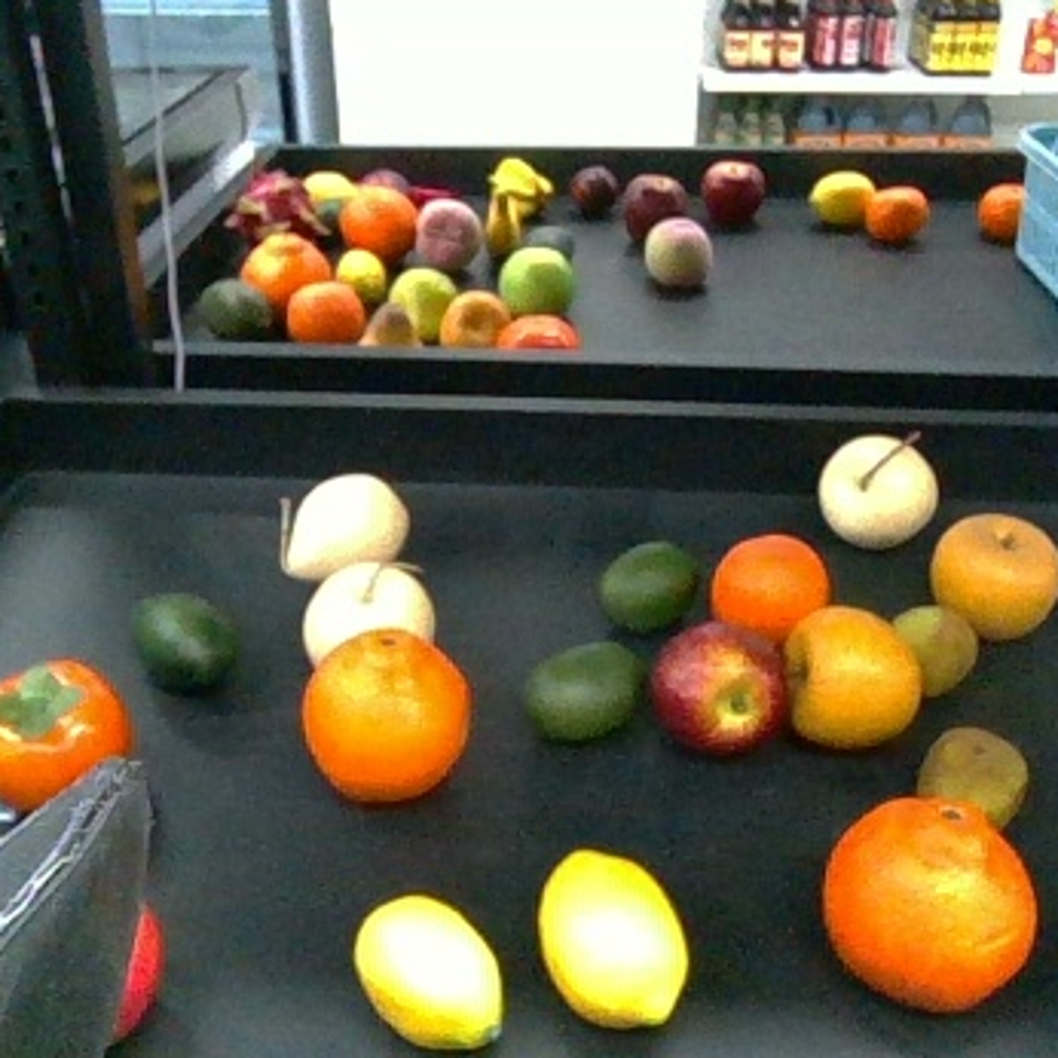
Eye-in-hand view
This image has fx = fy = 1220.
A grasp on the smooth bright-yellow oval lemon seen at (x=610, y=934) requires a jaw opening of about 3in.
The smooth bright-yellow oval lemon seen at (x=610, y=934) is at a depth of 23in.
